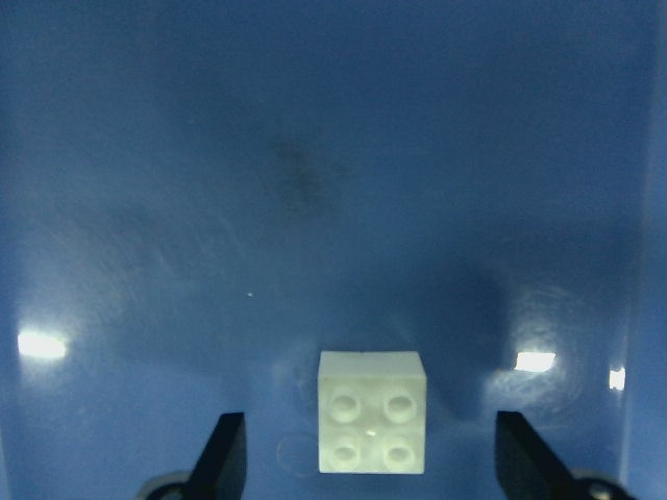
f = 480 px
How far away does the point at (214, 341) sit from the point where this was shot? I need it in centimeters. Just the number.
17.4
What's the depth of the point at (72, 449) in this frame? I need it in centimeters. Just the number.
18.2
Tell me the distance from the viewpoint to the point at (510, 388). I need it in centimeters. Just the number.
17.4
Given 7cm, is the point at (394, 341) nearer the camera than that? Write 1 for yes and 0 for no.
0
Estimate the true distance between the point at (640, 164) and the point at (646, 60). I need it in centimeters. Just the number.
3.3
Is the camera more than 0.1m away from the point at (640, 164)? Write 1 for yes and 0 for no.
1
